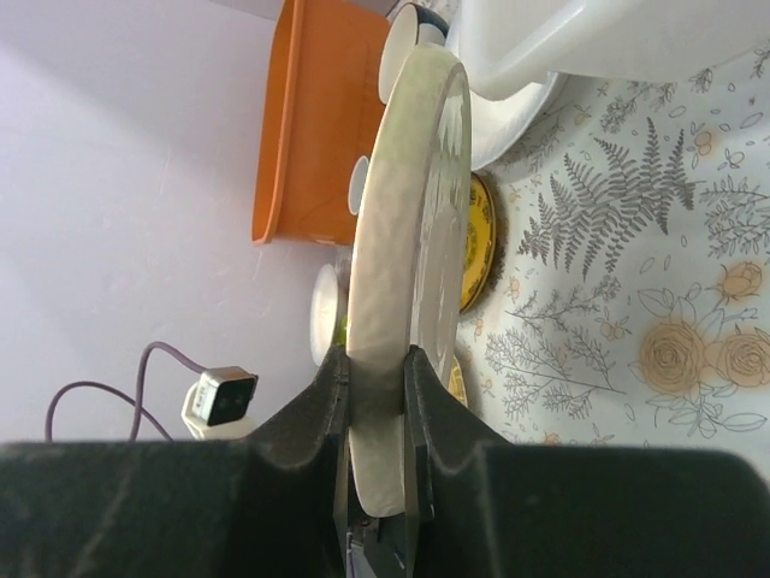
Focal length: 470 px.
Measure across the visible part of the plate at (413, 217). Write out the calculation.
True size ≈ 14.9 cm
Opposite edges: (385, 515), (427, 44)
Size in pixels = √((427 - 385)² + (515 - 44)²) = 473 px
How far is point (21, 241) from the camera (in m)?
0.78
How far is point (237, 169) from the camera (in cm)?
89.1
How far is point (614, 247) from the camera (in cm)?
31.1
